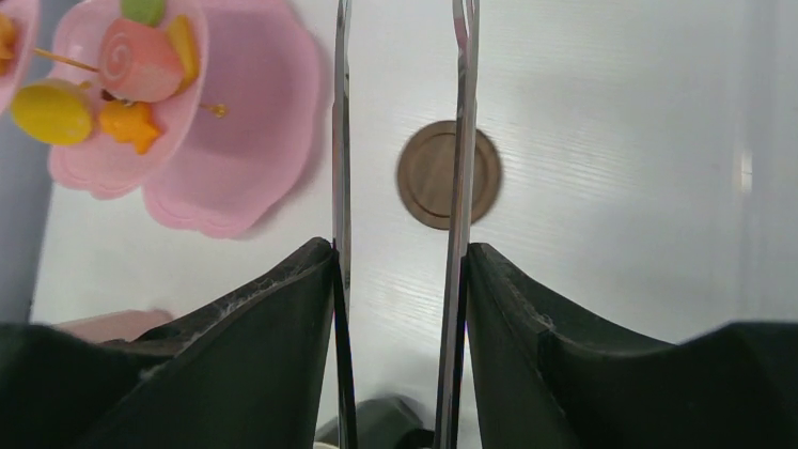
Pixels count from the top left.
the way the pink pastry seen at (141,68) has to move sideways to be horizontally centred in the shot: right.
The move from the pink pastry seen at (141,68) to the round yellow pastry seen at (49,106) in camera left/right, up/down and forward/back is 0.101 m left, 0.018 m down and 0.046 m forward.
